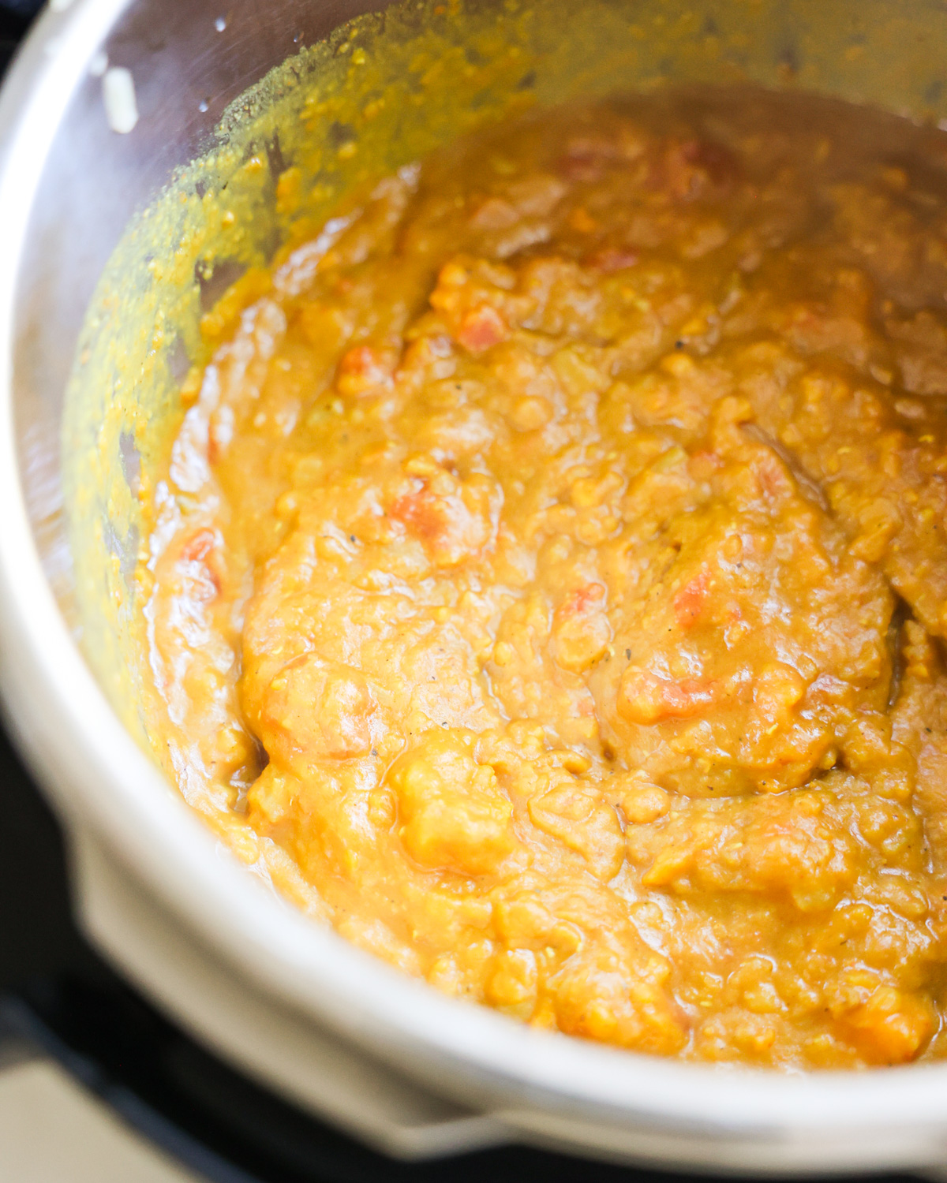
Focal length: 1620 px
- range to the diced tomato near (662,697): 30.4 cm
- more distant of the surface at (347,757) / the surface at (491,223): The surface at (491,223)
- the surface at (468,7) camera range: 32.8 cm
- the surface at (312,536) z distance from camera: 31.6 cm
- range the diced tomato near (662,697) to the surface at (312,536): 7.4 cm
